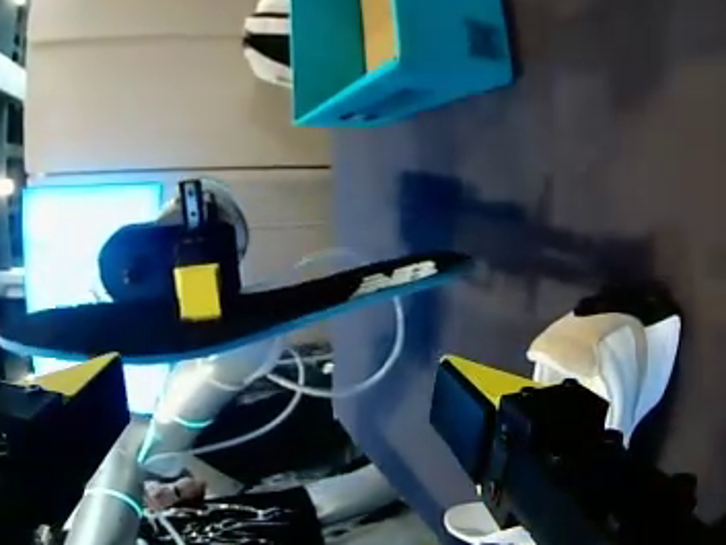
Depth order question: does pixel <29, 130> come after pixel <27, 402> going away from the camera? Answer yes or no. yes
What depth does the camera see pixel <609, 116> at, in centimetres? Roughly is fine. 31 centimeters
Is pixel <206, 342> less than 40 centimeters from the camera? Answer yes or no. yes
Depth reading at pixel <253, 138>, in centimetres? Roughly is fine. 194 centimeters
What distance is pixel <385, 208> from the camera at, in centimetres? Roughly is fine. 72 centimeters
